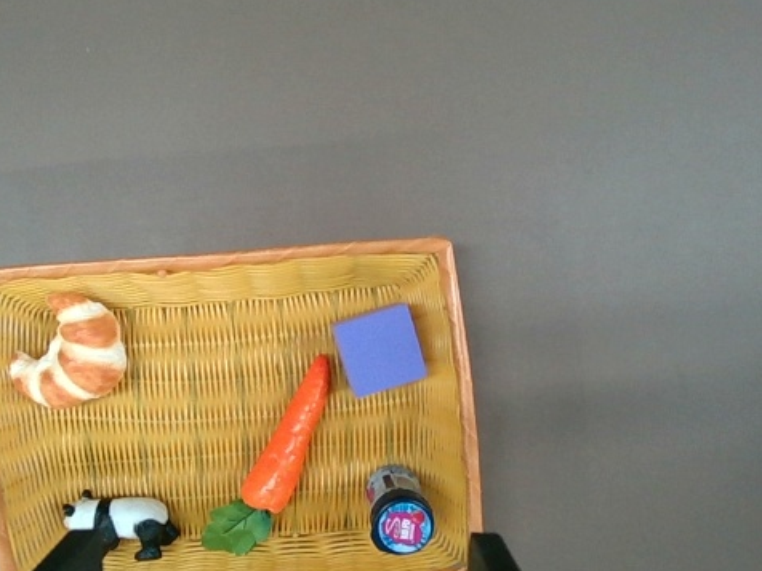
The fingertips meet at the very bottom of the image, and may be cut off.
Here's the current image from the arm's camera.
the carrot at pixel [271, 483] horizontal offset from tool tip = left by 1.3in
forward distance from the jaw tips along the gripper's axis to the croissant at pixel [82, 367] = 13.4in
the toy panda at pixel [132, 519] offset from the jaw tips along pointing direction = 14.0in
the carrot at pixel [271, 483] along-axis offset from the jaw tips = 13.7in
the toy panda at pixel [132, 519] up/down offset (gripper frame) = down by 5.0in
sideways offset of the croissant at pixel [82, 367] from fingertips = left by 7.4in
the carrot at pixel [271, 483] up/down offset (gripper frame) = down by 3.7in
